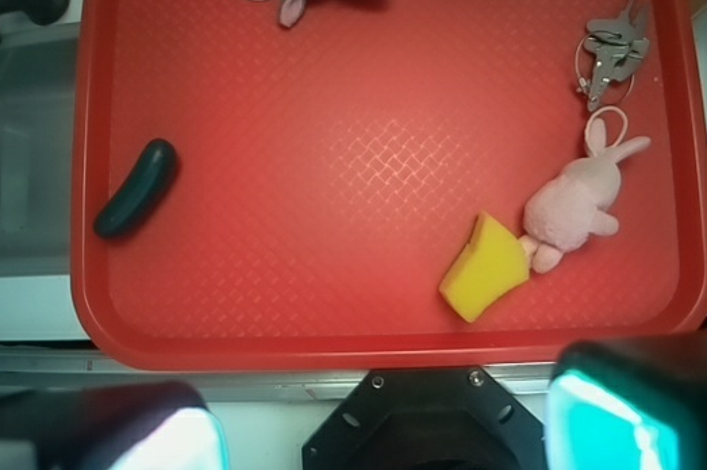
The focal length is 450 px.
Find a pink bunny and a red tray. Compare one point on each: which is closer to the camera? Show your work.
Pink bunny: pixel (577, 200), depth ≈ 25.3 cm
Red tray: pixel (317, 285), depth ≈ 28.4 cm
Compare the depths: 25.3 < 28.4
Answer: pink bunny
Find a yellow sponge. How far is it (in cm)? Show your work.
Position in the image: (484, 268)
Edge pixels: (448, 302), (514, 236)
Span in pixels = √((514 - 448)² + (302 - 236)²) = 93 px
True span ≈ 5.3 cm
Distance = focal length × true span / span in pixels = 450 × 5.3 / 93 = 25.6 cm
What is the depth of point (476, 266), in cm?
25.3
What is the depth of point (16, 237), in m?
0.284
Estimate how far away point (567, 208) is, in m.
0.254
